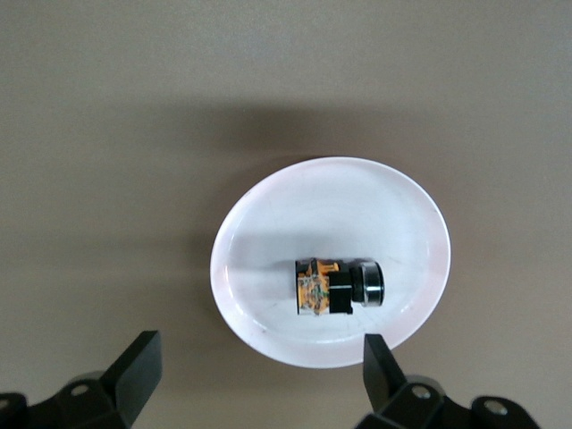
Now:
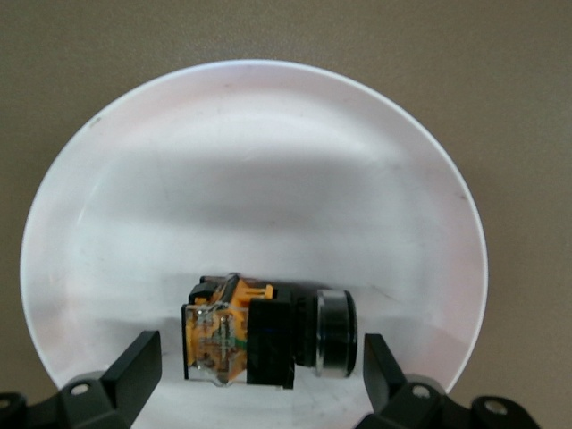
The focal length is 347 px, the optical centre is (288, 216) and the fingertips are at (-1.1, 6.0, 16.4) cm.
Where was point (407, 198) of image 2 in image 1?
[405, 209]
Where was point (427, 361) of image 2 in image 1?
[421, 294]
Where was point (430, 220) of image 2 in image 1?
[419, 220]
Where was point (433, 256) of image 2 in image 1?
[421, 239]
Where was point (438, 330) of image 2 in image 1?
[426, 277]
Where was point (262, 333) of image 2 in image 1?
[336, 288]
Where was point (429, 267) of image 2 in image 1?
[419, 244]
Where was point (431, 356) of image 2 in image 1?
[423, 290]
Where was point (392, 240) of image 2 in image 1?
[399, 232]
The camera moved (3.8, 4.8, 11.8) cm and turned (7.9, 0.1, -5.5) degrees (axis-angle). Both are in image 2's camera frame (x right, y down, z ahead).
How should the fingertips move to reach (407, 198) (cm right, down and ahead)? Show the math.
Match in image 1: (405, 209)
Lens distortion: small
With the camera's turn undone = (405, 209) rotated by (-7.9, -0.1, 5.5) degrees = (403, 268)
Parallax in y = 268 - 198 = 70 px
Pixels from centre = 268 - 216 = 52 px
Depth = (focal length * move down - pixels from centre * move ahead) / parallax = (347 * 4.8 - 52 * 11.8) / 70 = (1665.6 - 613.6) / 70 = 1052 / 70 = 15.0 cm
Right of the camera = (x - centre x) * depth / focal length = (407 - 288) * 15.0 / 347 = 5.1 cm
Down from the camera = (y - centre y) * depth / focal length = (198 - 216) * 15.0 / 347 = -0.8 cm
Offset = (right, down, depth) - fingertips = (5.1, -0.8, 15.0) - (-1.1, 6.0, 16.4) = (6.2, -6.8, -1.4) cm
Between the fingers? no
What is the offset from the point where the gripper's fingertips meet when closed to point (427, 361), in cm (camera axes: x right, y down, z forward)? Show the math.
Match in image 1: (421, 294)
Lens distortion: small
With the camera's turn undone = (421, 294) rotated by (-7.9, -0.1, 5.5) degrees = (415, 359)
Parallax in x = 415 - 427 = -12 px
Pixels from centre = 415 - 288 = 127 px
Depth = (focal length * move right - pixels from centre * move ahead) / parallax = (347 * 3.8 - 127 * 11.8) / (-12) = (1318.6 - 1498.6) / (-12) = -180 / (-12) = 15.0 cm
Right of the camera ≈ 6.1 cm
Down from the camera ≈ 6.4 cm
Offset = (right, down, depth) - fingertips = (6.1, 6.4, 15.0) - (-1.1, 6.0, 16.4) = (7.2, 0.4, -1.4) cm
Between the fingers? no
